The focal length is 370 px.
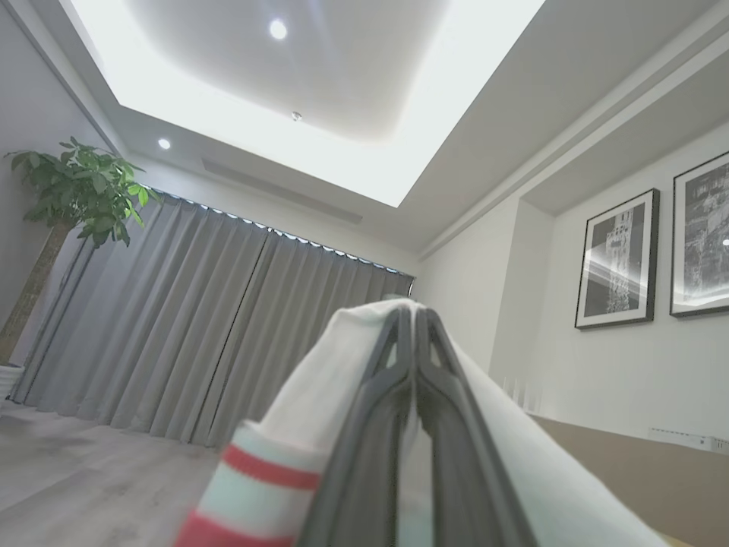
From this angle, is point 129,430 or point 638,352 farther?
point 129,430

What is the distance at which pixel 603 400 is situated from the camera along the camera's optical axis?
56.24 inches

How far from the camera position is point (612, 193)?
5.966ft

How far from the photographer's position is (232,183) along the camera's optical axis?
3.822 metres

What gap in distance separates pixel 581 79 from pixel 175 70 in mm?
2607

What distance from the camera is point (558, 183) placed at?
2006 millimetres

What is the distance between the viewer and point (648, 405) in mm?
1225

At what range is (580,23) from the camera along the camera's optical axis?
1.481 metres

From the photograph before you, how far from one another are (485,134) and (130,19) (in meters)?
2.267

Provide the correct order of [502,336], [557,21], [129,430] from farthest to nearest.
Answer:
1. [129,430]
2. [502,336]
3. [557,21]

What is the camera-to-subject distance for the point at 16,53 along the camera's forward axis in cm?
227.8

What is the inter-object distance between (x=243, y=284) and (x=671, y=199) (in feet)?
10.904

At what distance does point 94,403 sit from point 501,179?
11.867 ft

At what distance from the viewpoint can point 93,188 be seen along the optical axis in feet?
8.797

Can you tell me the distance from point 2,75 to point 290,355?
104.69 inches

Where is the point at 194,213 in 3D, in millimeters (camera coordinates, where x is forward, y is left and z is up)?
(3724, 1591, 560)

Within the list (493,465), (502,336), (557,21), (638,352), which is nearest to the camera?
(493,465)

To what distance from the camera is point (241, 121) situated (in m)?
3.010

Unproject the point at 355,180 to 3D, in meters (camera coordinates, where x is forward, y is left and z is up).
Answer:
(3.178, 0.073, 0.778)

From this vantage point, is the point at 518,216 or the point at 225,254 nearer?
the point at 518,216

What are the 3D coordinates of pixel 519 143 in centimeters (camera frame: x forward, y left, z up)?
(217.4, -93.1, 79.0)

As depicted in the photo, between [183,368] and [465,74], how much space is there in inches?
124.05

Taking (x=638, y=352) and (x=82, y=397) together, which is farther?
(x=82, y=397)
